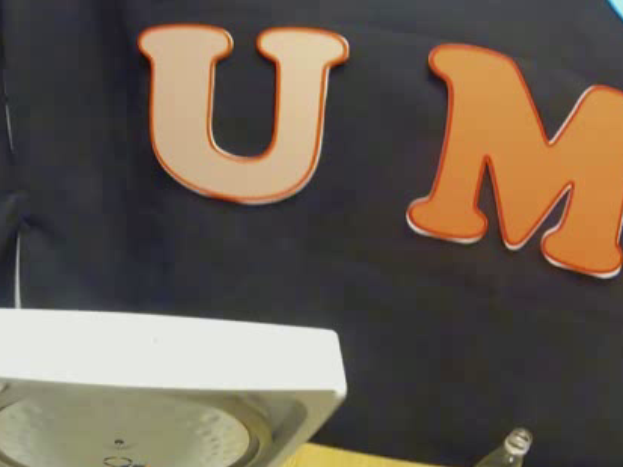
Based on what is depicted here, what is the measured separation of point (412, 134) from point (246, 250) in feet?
1.105

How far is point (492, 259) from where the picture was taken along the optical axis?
67.6 centimetres

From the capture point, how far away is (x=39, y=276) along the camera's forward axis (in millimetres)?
914

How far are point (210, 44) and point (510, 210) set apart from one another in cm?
53.3

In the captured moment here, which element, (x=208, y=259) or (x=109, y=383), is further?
(x=208, y=259)

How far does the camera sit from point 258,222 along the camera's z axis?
76.5 cm

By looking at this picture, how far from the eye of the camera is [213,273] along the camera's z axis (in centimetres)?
80.5

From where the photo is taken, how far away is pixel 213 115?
746 mm

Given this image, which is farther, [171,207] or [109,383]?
[171,207]

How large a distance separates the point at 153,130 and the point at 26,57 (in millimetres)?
356

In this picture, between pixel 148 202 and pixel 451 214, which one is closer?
pixel 451 214

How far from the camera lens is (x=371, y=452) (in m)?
0.763

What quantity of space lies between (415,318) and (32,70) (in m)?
0.878

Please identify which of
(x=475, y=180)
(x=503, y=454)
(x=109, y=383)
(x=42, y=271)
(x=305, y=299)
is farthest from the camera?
(x=42, y=271)

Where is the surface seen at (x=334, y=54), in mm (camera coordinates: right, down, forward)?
(53, -295, 677)

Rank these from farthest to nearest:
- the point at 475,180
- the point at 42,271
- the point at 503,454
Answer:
the point at 42,271, the point at 475,180, the point at 503,454

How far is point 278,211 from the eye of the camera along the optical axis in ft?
2.466

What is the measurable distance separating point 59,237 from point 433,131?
2.448 feet

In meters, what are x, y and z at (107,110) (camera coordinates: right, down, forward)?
(-0.355, -0.266, 0.803)

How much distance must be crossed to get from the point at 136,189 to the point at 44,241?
0.916 ft

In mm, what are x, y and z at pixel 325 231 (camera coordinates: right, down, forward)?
(21, -4, 735)

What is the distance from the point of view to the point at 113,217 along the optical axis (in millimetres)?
845

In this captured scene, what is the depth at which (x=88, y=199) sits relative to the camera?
0.851m
